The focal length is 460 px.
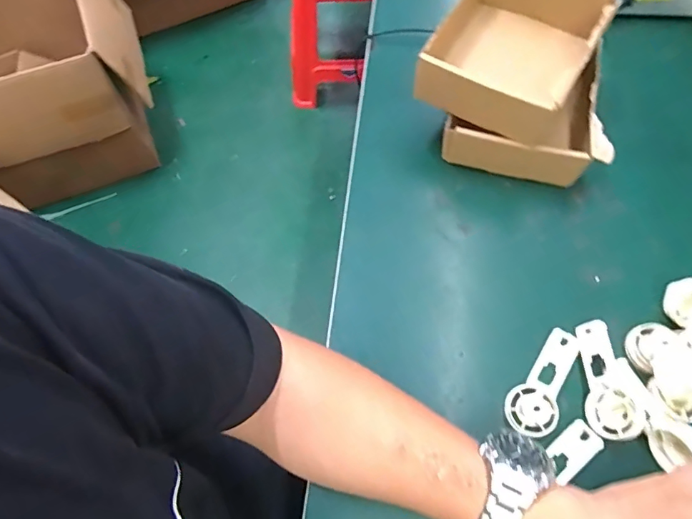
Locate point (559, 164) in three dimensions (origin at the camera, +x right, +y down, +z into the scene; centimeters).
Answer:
(20.5, -9.1, 44.5)

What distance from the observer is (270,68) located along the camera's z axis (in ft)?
5.268

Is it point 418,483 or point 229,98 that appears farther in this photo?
point 229,98

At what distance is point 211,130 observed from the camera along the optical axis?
57.73 inches

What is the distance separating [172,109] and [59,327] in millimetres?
1493

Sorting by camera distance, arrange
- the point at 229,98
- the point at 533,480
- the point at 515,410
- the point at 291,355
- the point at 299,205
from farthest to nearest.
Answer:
the point at 229,98
the point at 299,205
the point at 515,410
the point at 291,355
the point at 533,480

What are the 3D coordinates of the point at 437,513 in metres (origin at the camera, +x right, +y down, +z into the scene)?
(0.061, 0.168, 0.307)

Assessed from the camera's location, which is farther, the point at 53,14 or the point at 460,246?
the point at 53,14

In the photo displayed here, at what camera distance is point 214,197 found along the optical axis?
134.0 centimetres

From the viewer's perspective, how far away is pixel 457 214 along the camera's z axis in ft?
1.576

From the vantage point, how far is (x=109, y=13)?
4.516ft

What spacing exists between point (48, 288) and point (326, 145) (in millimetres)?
1234

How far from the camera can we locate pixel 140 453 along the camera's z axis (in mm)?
238

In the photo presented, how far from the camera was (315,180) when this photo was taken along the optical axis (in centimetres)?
134.1

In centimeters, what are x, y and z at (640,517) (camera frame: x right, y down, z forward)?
(18.8, 16.5, 29.7)

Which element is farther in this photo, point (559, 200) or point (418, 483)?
point (559, 200)

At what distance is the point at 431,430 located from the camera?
0.320 metres

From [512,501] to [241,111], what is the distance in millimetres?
1433

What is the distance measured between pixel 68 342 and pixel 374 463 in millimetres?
206

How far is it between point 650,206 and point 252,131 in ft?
3.883

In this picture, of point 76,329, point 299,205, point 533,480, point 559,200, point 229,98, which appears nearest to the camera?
point 76,329

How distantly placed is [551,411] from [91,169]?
51.51 inches

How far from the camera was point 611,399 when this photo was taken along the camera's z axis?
1.215ft
